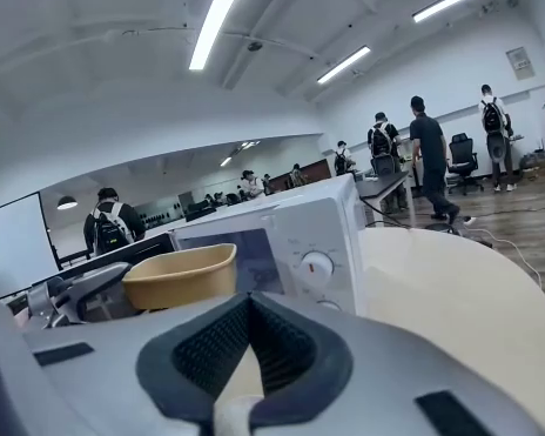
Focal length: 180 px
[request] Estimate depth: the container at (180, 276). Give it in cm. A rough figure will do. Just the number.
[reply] 19
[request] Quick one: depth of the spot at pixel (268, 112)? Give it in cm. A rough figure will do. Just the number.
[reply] 360
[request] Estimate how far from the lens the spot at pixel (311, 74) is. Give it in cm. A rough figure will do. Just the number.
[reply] 327
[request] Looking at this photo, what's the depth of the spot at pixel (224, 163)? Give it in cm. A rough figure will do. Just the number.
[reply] 433
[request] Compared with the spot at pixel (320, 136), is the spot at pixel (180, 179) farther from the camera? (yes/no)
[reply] no
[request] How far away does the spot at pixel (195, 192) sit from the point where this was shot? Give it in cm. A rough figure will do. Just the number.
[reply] 386
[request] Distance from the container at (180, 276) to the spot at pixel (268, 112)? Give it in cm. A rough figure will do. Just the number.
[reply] 421
